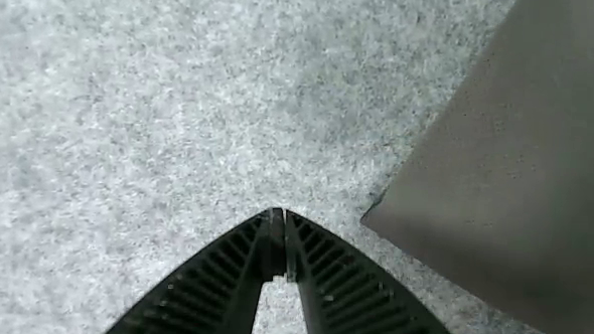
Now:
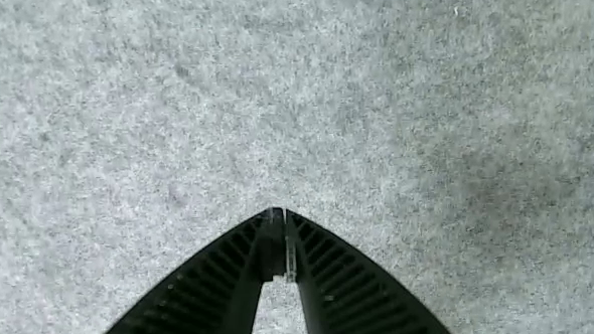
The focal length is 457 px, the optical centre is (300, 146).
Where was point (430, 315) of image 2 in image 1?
on the gripper
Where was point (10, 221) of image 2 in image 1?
out of view
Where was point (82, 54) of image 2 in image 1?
[92, 310]
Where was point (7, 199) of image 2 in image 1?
out of view
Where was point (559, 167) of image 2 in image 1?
out of view
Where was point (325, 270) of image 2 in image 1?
on the gripper
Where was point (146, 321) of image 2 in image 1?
on the gripper
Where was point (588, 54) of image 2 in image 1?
out of view
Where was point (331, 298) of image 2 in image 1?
on the gripper
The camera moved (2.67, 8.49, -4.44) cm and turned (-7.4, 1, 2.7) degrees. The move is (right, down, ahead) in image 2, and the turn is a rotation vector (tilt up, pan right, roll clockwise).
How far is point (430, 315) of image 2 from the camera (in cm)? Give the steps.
Match in image 1: it moves with the camera, so can't triangulate
Depth ~ 8.8 cm
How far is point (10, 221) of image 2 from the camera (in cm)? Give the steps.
Match in image 1: out of view, so can't triangulate
Depth ~ 24.5 cm
